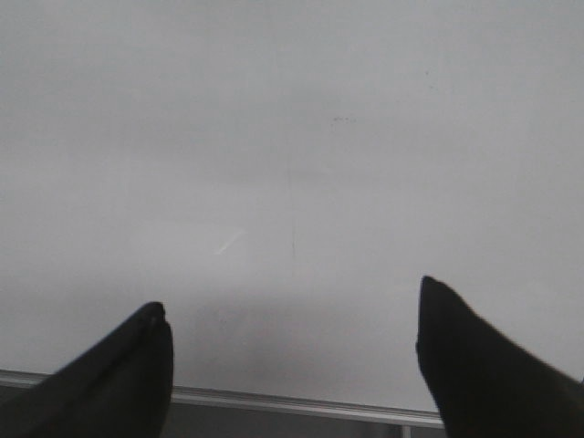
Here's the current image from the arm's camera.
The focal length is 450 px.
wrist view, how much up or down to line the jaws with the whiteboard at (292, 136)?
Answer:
Up by 1.6 centimetres
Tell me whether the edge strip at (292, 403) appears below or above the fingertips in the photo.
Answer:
Below
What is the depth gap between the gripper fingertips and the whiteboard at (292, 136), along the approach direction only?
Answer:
17.5 centimetres
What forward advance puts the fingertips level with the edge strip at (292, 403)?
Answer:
20.7 centimetres
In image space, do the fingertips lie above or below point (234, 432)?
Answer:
Above
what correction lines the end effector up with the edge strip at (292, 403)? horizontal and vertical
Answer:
Left by 0.2 centimetres and down by 22.2 centimetres
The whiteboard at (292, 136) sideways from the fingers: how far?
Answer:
Left by 0.2 centimetres
